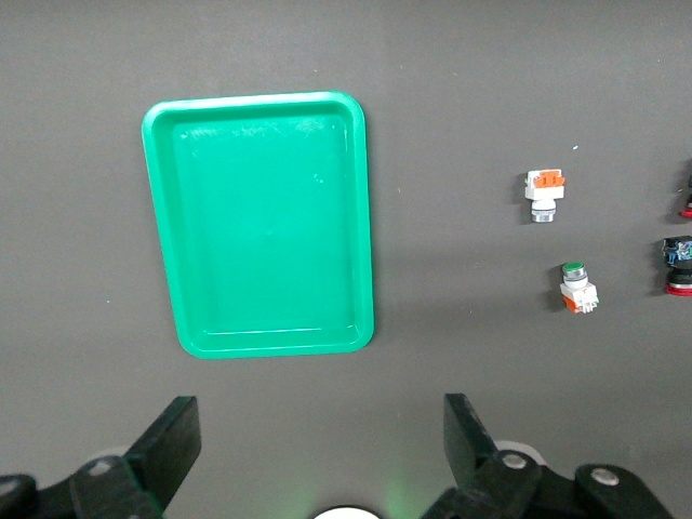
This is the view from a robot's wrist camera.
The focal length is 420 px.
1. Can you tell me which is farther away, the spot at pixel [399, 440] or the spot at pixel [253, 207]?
spot at pixel [399, 440]
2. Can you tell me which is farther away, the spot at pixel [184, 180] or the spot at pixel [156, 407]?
spot at pixel [156, 407]
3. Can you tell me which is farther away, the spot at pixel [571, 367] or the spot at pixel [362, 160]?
spot at pixel [571, 367]
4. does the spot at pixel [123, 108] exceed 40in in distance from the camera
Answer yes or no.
No
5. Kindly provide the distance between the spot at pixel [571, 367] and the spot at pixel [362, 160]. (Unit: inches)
16.6
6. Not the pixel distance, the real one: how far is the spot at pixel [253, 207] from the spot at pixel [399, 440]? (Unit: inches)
16.0
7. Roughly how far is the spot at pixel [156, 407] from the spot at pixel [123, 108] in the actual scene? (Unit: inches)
16.5
